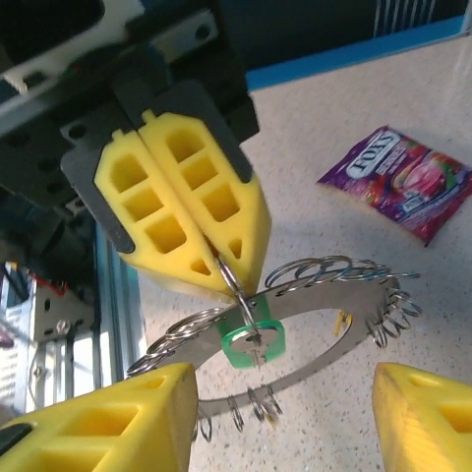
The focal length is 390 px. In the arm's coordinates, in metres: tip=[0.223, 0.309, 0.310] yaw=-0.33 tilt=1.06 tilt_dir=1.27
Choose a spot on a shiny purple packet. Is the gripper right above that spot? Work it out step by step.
Shiny purple packet: at (400, 182)
Where the gripper would land: (303, 467)
Gap right in the picture ≈ 0.133 m
Gap up in the picture ≈ 0.302 m
Picture right, in the arm's axes = (cos(yaw), sin(yaw)) = (cos(-0.33), sin(-0.33)) = (0.946, -0.324)
Picture up, in the arm's axes = (-sin(yaw), cos(yaw)) = (0.324, 0.946)
Move = gap right × picture right + gap up × picture up = 0.133 × (0.946, -0.324) + 0.302 × (0.324, 0.946) = (0.224, 0.243) m
Goal = tip + move = (0.223, 0.309) + (0.224, 0.243) = (0.447, 0.552) m
Distance to move = √(0.224² + 0.243²) = 0.330 m
Lined up (within 0.02 m)? 0.330 ≥ 0.02, so no
